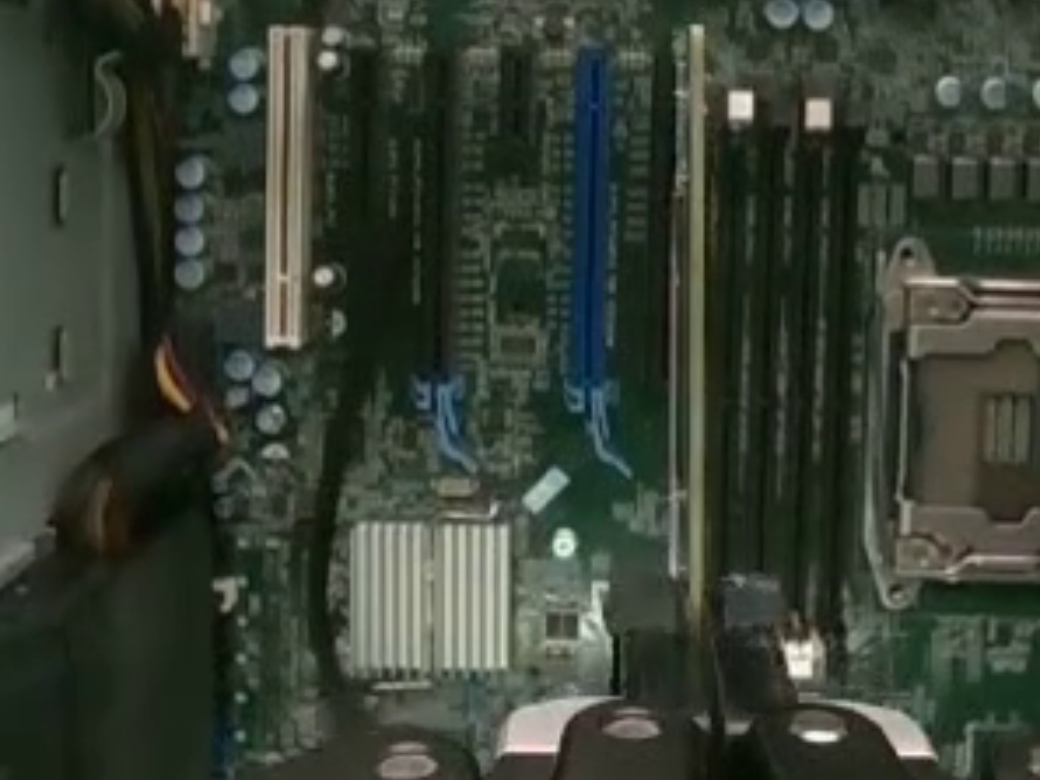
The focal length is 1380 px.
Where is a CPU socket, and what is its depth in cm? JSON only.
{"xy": [1003, 400], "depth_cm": 37.7}
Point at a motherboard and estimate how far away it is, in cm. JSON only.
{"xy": [807, 229], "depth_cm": 37.6}
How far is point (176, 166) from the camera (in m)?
0.375
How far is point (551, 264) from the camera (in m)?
0.379
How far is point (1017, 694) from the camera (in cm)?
38.4
